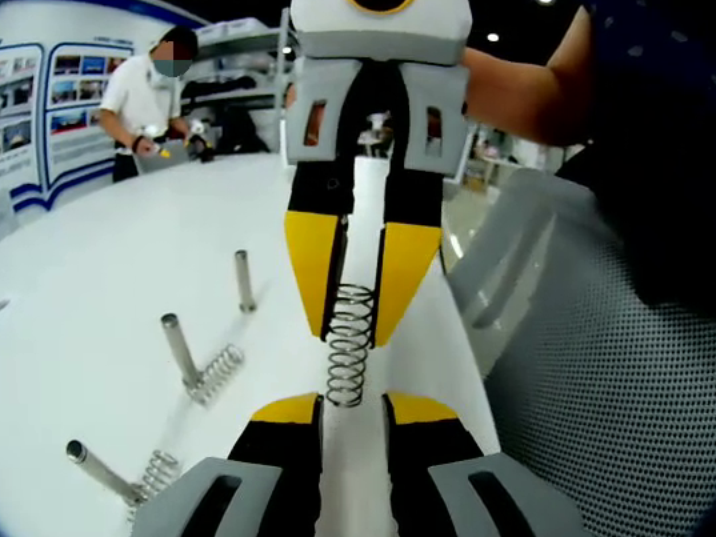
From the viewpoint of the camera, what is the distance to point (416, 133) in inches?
4.07

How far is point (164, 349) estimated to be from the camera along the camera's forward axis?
0.184m

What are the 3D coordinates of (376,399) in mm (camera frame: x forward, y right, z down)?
(176, 13, 88)

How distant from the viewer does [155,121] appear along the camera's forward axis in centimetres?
93.9

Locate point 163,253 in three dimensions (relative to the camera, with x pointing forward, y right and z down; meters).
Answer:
(0.326, -0.270, -0.019)

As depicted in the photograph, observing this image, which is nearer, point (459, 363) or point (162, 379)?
point (162, 379)

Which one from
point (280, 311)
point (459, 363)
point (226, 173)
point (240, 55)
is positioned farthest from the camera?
point (240, 55)

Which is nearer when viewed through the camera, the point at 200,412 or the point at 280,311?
the point at 200,412

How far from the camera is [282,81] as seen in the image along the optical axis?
1.694 meters

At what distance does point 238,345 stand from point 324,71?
7.81 inches

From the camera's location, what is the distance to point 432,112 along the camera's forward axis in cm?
10.6

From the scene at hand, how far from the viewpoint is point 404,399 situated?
0.098 metres

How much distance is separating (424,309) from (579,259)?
156 mm

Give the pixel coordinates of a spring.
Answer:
[347,335]

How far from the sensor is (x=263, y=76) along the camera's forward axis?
1789 millimetres

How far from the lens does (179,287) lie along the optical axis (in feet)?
0.864

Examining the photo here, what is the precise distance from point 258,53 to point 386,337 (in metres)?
3.051

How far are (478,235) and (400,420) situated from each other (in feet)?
0.883
